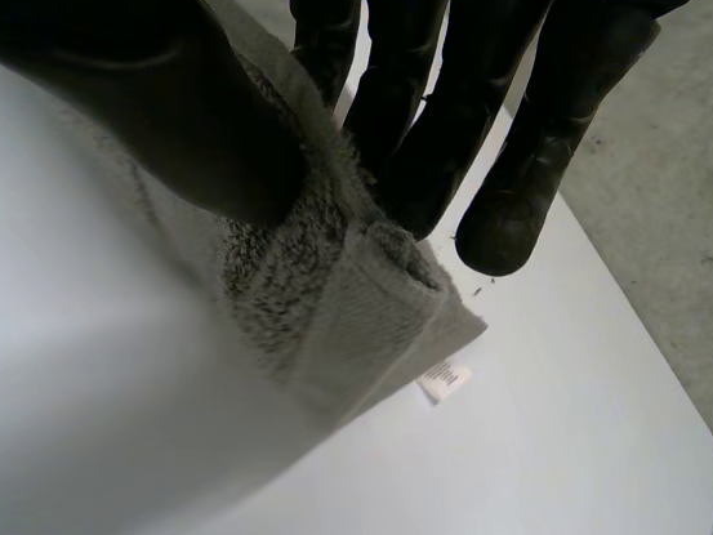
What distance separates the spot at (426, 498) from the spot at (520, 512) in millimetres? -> about 90 millimetres
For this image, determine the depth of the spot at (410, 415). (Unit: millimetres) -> about 321 millimetres
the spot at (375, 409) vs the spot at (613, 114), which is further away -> the spot at (613, 114)
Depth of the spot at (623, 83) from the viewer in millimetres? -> about 662 millimetres
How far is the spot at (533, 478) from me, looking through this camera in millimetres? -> about 373 millimetres
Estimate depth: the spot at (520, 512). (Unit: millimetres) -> about 347 millimetres
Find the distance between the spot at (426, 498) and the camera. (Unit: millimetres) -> about 300 millimetres
